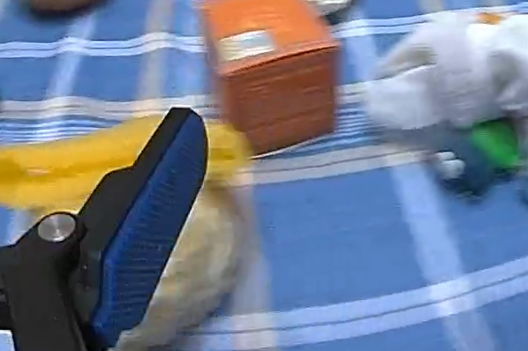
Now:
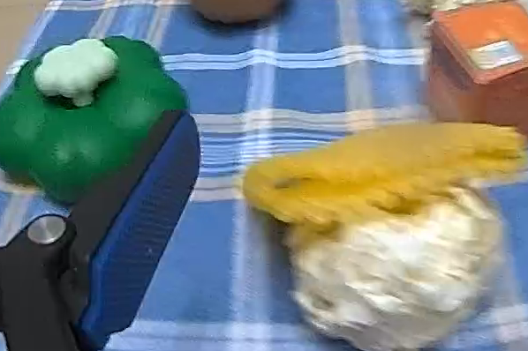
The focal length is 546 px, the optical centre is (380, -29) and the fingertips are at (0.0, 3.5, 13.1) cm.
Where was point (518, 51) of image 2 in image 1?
[273, 41]
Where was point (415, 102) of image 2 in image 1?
[201, 92]
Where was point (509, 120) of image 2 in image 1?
[270, 115]
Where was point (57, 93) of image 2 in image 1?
out of view
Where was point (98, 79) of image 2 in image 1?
out of view
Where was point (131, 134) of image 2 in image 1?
out of view
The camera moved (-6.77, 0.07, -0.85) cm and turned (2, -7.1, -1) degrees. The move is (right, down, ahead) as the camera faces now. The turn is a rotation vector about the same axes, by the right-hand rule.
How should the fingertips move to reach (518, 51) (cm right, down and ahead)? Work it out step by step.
Match in image 1: (273, 41)
Lens distortion: small
Corrected for the turn = (273, 41) rotated by (-2, 7.1, 1) degrees = (340, 58)
Parallax in x = 340 - 518 = -178 px
Pixels from centre = 340 - 380 = -40 px
Depth = (focal length * move right - pixels from centre * move ahead) / parallax = (546 * (-6.77) - (-40) * (-0.85)) / (-178) = (-3696.42 - 34) / (-178) = -3730.42 / (-178) = 21.0 cm
Right of the camera ≈ 5.5 cm
Down from the camera ≈ 3.2 cm
From the fingertips = (right, down, depth) - fingertips = (5.5, 3.2, 21.0) - (0.0, 3.5, 13.1) = (5.5, -0.3, 7.9) cm
Would closing now pinch that exact spot? no
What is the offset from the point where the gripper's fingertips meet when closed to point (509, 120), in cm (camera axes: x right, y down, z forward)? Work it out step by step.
Match in image 1: (270, 115)
Lens distortion: small
Corrected for the turn = (270, 115) rotated by (-2, 7.1, 1) degrees = (336, 132)
Parallax in x = 336 - 509 = -173 px
Pixels from centre = 336 - 380 = -44 px
Depth = (focal length * move right - pixels from centre * move ahead) / parallax = (546 * (-6.77) - (-44) * (-0.85)) / (-173) = (-3696.42 - 37.4) / (-173) = -3733.82 / (-173) = 21.6 cm
Right of the camera ≈ 5.3 cm
Down from the camera ≈ 6.2 cm
From the fingertips = (right, down, depth) - fingertips = (5.3, 6.2, 21.6) - (0.0, 3.5, 13.1) = (5.3, 2.7, 8.5) cm
Would closing now pinch that exact spot? no
